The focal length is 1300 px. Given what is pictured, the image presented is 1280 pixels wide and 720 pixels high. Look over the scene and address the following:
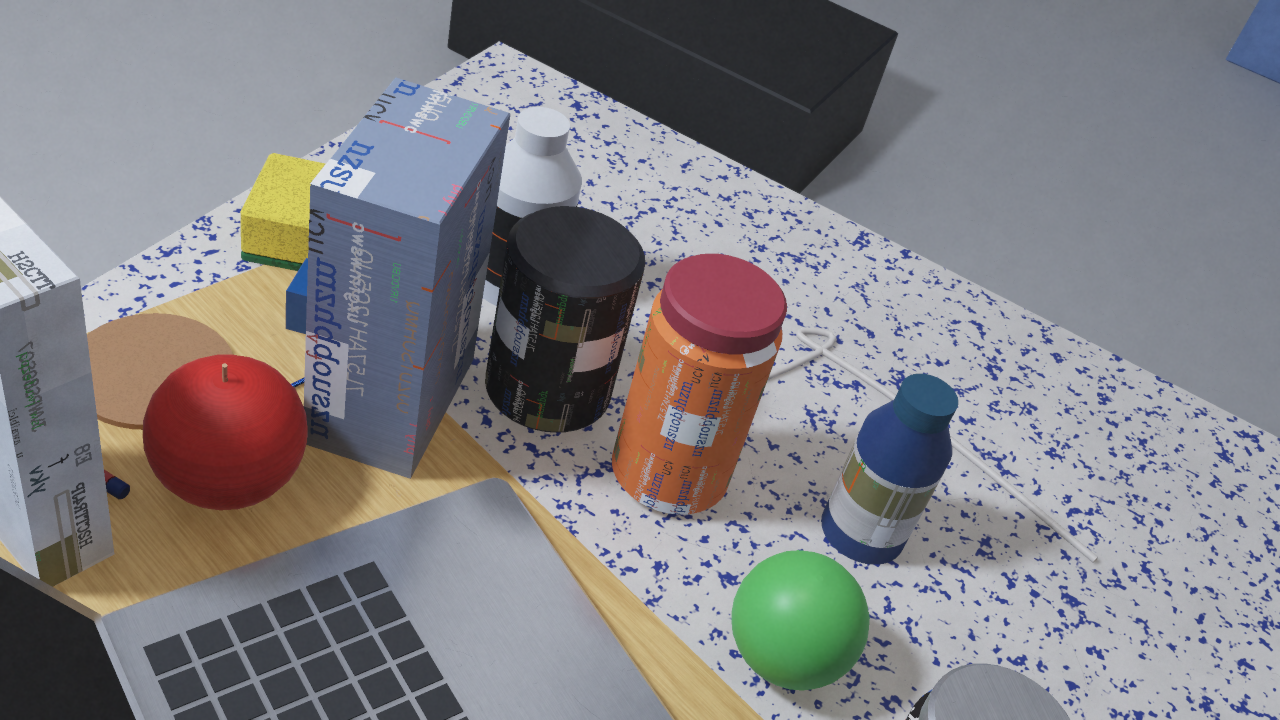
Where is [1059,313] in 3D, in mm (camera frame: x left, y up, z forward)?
(-657, 73, 2039)

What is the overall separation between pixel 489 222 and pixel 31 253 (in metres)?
0.238

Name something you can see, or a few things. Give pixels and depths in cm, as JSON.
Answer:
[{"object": "box", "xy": [398, 272], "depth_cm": 59.9}, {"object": "bottle", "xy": [891, 472], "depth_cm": 66.4}]

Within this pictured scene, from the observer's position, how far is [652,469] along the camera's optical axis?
68.4cm

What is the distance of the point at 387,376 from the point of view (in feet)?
2.115

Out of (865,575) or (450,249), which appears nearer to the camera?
(450,249)

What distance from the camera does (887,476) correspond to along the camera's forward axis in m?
0.667

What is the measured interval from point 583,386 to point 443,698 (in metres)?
0.194

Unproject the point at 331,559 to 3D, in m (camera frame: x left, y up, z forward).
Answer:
(0.149, -0.097, 0.630)

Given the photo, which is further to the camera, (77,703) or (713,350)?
(713,350)

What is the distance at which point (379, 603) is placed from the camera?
61.6 cm

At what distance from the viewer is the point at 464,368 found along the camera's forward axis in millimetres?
745

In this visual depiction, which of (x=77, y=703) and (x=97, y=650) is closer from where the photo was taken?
(x=77, y=703)

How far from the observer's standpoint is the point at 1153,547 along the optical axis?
76.5 cm

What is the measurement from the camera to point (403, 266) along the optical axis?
59.6 centimetres

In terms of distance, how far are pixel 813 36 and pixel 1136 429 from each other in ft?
4.558

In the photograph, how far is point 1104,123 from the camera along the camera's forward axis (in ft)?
8.258
